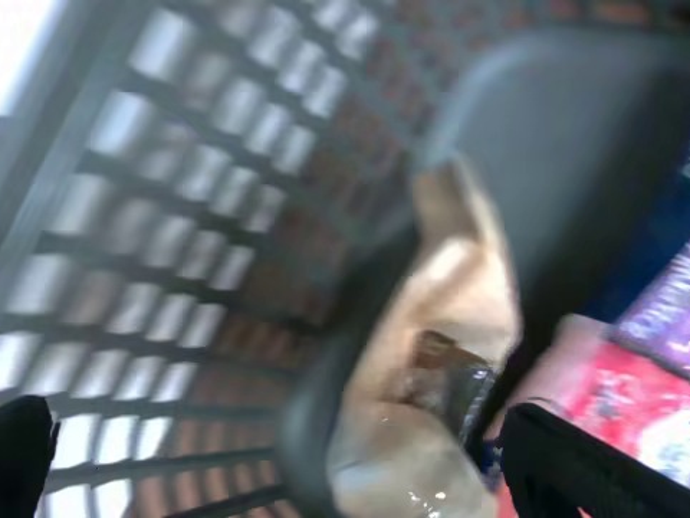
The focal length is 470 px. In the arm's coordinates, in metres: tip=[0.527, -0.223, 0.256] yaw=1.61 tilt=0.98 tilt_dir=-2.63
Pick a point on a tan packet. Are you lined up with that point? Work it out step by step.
Tan packet: pixel (400, 468)
Spot straight below the gripper: (465, 436)
Gap right in the picture ≈ -0.025 m
Gap up in the picture ≈ -0.014 m
Picture right, in the arm's axes = (cos(yaw), sin(yaw)) = (cos(1.61), sin(1.61)) = (-0.039, 0.999)
Picture up, in the arm's axes = (-sin(yaw), cos(yaw)) = (-0.999, -0.039)
Move = gap right * picture right + gap up * picture up = -0.025 * (-0.039, 0.999) + (-0.014) * (-0.999, -0.039) = (0.015, -0.024) m
New position = tip + move = (0.527, -0.223) + (0.015, -0.024) = (0.542, -0.247) m
Distance to move = sqrt(0.015^2 + (-0.024)^2) = 0.028 m
Lined up (within 0.02 m)? 0.028 >= 0.02, so no
